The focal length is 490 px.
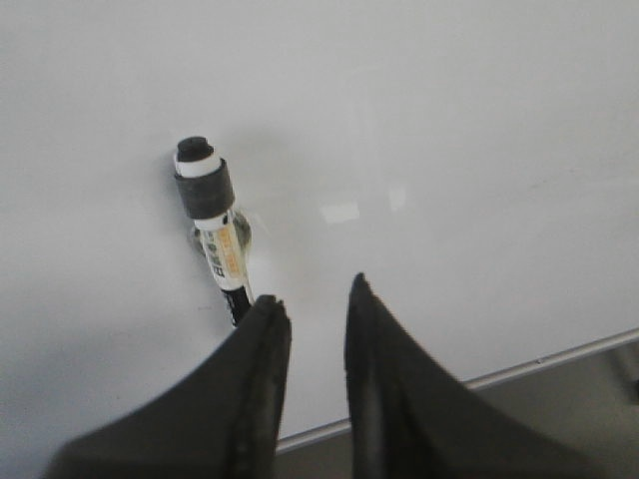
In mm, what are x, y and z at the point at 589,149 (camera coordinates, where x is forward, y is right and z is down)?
(311, 169, -43)

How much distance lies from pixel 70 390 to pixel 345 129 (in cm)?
22.2

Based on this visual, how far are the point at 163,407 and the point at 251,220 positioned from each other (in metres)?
0.196

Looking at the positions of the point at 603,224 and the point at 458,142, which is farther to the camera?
the point at 603,224

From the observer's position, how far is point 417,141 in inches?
10.53

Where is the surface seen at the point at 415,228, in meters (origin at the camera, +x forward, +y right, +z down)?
(0.304, 0.059, 0.007)

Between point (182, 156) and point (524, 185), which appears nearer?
point (182, 156)

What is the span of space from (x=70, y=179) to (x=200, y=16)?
93 mm

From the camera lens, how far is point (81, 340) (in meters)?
0.274

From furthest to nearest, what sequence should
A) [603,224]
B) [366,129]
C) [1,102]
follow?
[603,224] > [366,129] > [1,102]

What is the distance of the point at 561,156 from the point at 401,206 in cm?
10.7

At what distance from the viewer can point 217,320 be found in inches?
11.66

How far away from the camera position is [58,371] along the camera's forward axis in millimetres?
281

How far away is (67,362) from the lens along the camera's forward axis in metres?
0.279

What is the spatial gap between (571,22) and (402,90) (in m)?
0.095

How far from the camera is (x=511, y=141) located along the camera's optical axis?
0.288m

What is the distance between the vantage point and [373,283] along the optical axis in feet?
1.052

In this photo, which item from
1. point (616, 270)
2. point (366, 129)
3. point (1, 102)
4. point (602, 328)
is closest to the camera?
point (1, 102)

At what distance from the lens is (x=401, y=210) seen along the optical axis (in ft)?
0.959

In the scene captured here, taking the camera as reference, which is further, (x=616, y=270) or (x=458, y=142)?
(x=616, y=270)

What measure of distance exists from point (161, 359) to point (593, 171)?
0.985 feet

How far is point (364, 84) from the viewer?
239 millimetres

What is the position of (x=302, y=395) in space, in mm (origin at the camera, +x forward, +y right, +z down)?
(364, -14, 132)
